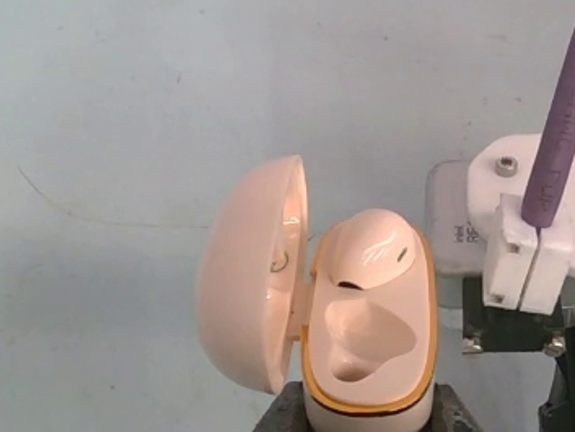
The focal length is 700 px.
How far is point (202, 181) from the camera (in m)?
0.353
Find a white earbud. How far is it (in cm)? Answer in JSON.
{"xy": [375, 245], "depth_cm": 12.4}
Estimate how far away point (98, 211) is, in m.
0.324
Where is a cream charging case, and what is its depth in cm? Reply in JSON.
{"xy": [274, 299], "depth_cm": 10.8}
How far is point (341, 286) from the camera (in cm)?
12.5
